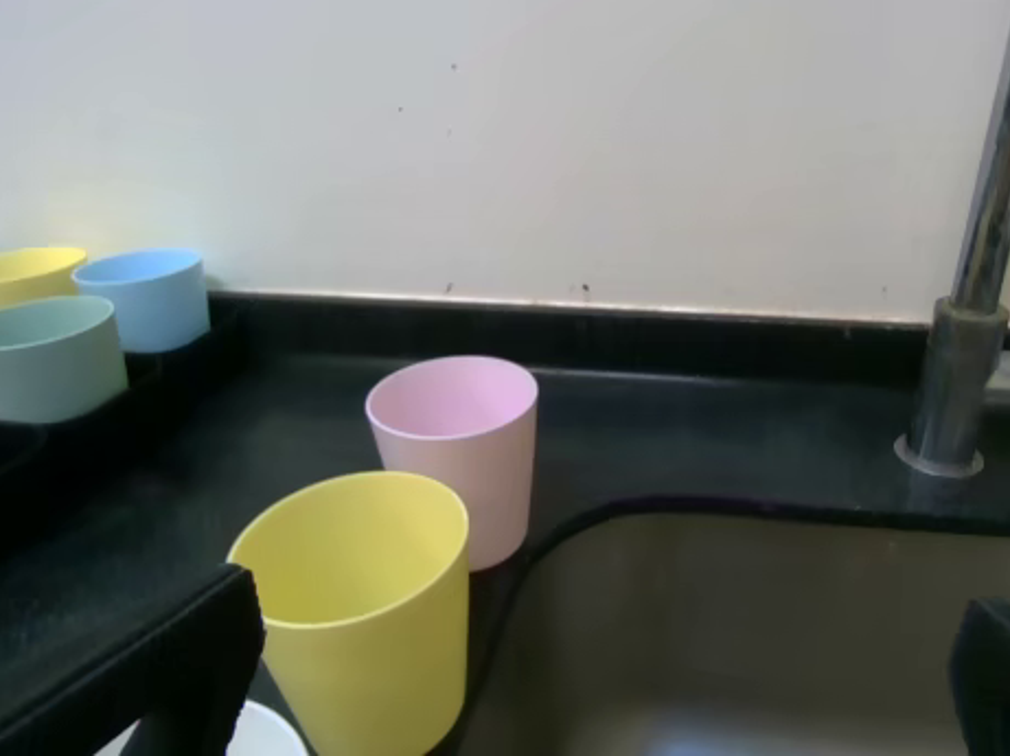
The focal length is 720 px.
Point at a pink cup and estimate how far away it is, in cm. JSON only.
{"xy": [450, 406], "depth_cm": 35.5}
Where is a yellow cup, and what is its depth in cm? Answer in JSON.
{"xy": [12, 277], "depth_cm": 49.8}
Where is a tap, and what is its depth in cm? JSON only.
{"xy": [976, 373], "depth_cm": 37.8}
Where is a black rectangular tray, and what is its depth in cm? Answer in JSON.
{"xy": [3, 474], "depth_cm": 34.3}
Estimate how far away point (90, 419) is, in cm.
39.0
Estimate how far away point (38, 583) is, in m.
0.34
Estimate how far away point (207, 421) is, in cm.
46.0
